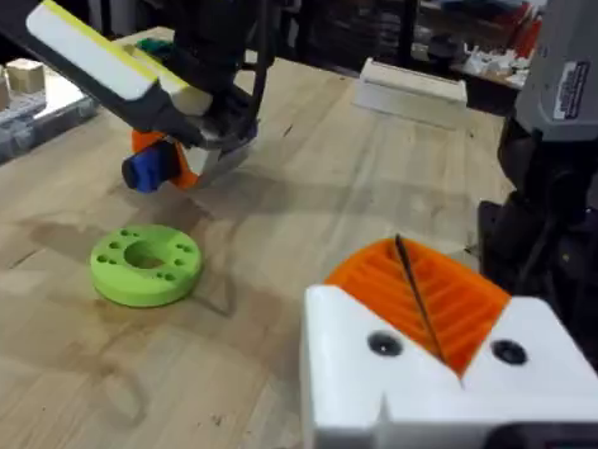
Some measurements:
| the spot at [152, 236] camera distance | 41 centimetres |
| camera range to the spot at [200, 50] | 38 centimetres |
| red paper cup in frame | no |
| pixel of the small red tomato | no small red tomato visible |
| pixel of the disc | [145, 264] |
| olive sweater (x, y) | no olive sweater in this image |
